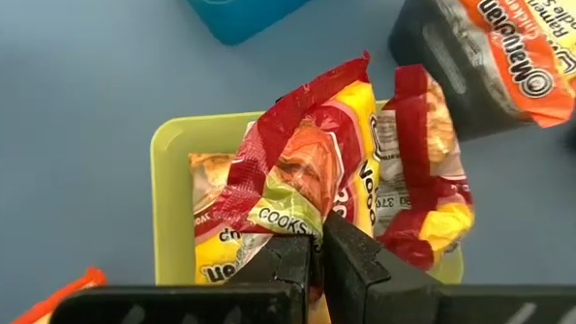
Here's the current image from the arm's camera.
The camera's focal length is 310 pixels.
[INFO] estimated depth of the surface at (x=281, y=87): 279 mm.
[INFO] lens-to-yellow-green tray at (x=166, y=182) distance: 200 mm.
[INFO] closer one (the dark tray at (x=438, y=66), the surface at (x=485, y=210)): The dark tray at (x=438, y=66).
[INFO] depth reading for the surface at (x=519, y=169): 281 mm.
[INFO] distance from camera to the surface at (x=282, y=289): 35 mm.
